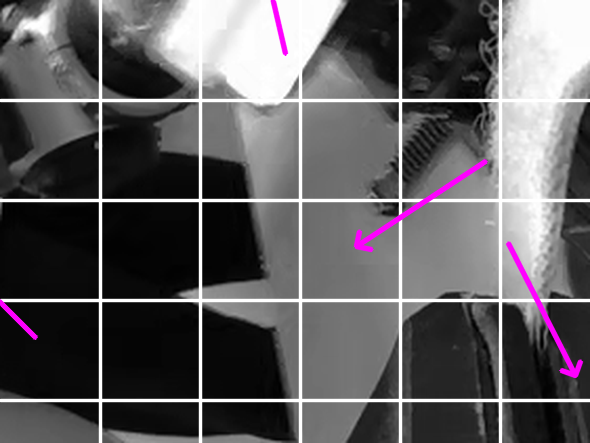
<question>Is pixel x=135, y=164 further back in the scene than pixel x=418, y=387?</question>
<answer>yes</answer>
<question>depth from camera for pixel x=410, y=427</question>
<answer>roughly 64 mm</answer>
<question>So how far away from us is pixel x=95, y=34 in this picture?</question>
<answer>roughly 330 mm</answer>
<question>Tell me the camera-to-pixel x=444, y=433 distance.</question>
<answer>roughly 63 mm</answer>
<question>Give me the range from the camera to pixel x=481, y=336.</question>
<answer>roughly 75 mm</answer>
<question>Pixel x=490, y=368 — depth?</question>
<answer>roughly 71 mm</answer>
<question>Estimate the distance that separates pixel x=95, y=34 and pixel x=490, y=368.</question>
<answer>roughly 288 mm</answer>
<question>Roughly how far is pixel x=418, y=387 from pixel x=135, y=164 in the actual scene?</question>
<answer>roughly 336 mm</answer>
